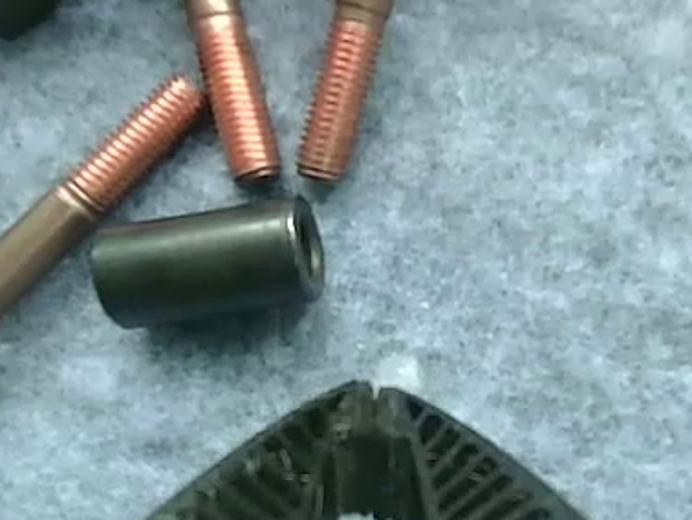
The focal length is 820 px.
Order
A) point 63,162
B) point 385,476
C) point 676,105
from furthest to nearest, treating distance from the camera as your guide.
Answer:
point 63,162
point 676,105
point 385,476

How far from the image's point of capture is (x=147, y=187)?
0.155 meters

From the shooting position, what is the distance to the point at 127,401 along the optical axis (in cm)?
15.0

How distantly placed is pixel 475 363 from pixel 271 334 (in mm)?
36

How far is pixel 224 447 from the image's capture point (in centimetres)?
14.6

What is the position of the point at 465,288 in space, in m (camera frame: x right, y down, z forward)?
(0.020, 0.005, 0.140)

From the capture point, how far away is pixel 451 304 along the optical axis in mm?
140

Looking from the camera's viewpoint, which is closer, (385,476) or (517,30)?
(385,476)

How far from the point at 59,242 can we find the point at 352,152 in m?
0.053

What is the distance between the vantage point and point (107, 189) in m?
0.150

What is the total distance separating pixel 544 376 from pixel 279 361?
0.046 m

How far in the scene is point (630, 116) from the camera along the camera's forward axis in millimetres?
137

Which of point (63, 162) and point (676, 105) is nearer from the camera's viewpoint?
point (676, 105)

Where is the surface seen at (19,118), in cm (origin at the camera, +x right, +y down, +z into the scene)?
(-6.1, -2.7, 16.2)

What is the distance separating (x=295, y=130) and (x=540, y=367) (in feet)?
0.198

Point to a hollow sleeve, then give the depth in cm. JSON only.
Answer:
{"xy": [205, 264], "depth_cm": 13.4}

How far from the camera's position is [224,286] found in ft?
0.440

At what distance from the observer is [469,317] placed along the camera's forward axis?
0.139 meters
